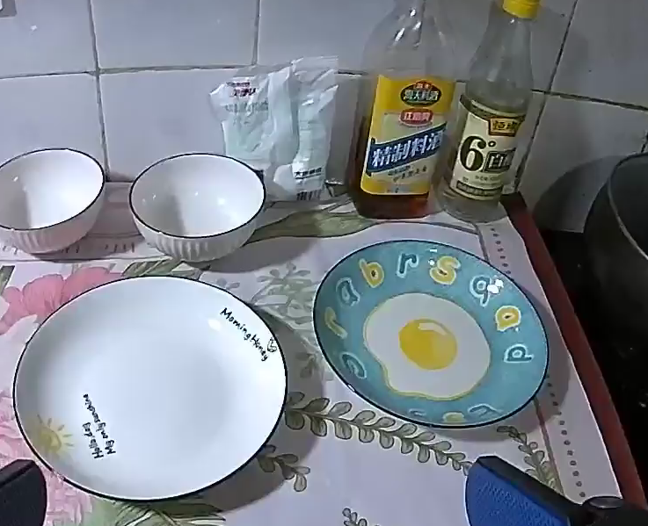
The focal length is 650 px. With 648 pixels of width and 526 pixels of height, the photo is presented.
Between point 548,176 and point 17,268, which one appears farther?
point 548,176

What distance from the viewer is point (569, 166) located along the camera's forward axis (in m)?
0.725

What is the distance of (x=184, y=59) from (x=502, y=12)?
300 millimetres

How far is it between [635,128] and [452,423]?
439 millimetres

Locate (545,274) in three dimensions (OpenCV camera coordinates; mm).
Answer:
(226, 9, 641)

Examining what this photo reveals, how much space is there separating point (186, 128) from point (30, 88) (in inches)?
6.43

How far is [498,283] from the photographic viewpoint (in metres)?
0.586

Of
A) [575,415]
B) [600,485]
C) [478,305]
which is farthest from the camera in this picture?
[478,305]

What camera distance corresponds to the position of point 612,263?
570 mm

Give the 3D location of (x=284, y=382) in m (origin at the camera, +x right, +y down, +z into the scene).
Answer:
(-0.028, 0.087, 0.472)

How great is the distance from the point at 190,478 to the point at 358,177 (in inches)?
13.81

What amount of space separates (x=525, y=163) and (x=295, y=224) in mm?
277

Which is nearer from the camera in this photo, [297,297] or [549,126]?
[297,297]

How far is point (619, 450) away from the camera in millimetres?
496

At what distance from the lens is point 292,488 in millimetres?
445

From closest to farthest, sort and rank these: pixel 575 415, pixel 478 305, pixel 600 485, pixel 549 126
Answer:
pixel 600 485 → pixel 575 415 → pixel 478 305 → pixel 549 126

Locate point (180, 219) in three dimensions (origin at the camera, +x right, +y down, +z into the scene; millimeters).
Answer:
(-138, -43, 623)

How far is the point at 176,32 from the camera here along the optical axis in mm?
568

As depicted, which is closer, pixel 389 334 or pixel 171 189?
pixel 389 334

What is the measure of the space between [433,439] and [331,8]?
384 millimetres

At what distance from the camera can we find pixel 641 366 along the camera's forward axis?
0.566m

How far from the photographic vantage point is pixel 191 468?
43.3 centimetres

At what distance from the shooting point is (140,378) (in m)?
0.489
